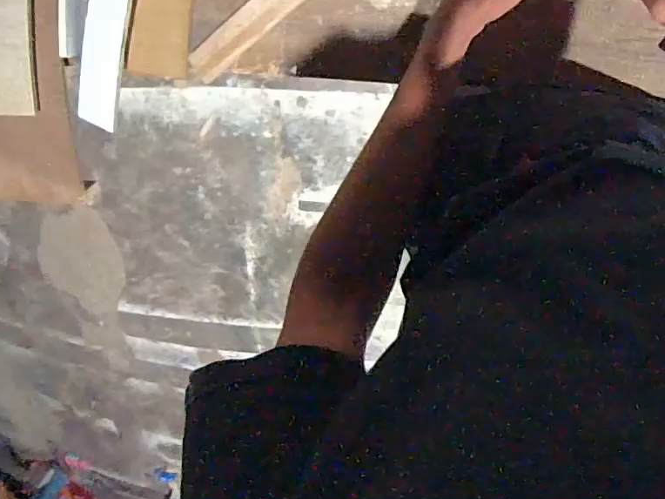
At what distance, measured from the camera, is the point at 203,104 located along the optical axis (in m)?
1.31

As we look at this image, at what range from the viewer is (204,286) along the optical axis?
162.2cm

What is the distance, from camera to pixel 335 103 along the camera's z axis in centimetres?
132.8

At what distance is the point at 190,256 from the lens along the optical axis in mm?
1591

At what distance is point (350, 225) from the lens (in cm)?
38.0
